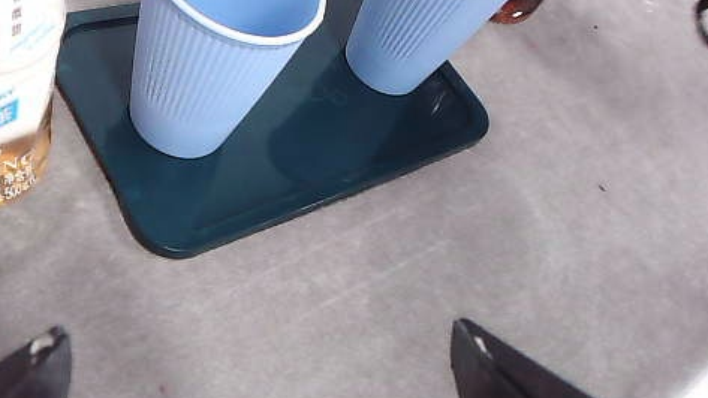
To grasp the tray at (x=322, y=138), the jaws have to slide right.
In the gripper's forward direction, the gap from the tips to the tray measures 28.6 cm.
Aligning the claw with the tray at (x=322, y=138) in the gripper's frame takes 3.5 cm right and 4.8 cm down.
